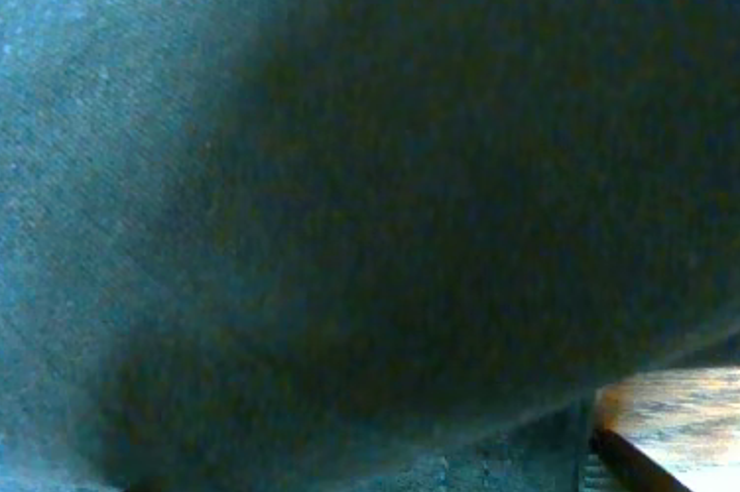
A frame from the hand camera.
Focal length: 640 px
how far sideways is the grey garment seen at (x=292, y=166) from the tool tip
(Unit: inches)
Left: 0.6 in
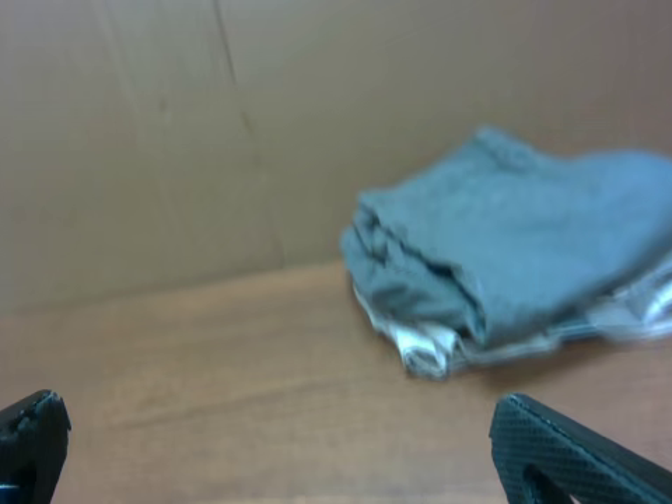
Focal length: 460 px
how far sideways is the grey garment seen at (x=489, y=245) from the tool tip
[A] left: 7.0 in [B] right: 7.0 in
B
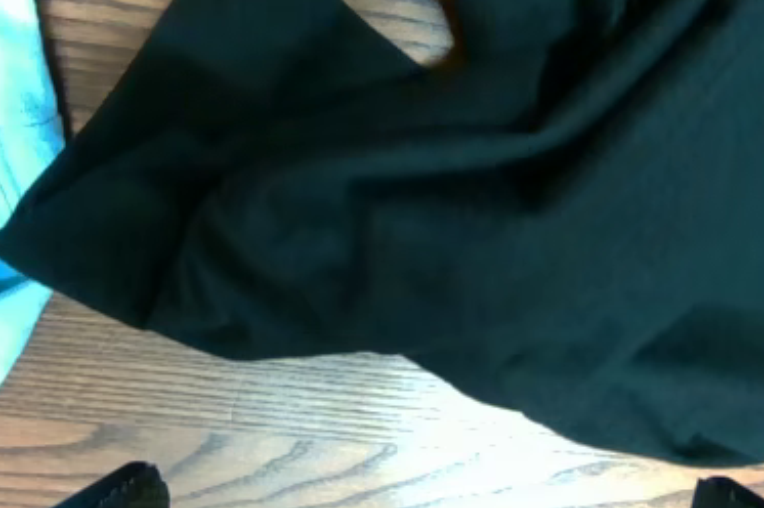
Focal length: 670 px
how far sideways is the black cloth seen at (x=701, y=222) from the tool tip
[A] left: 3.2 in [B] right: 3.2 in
B
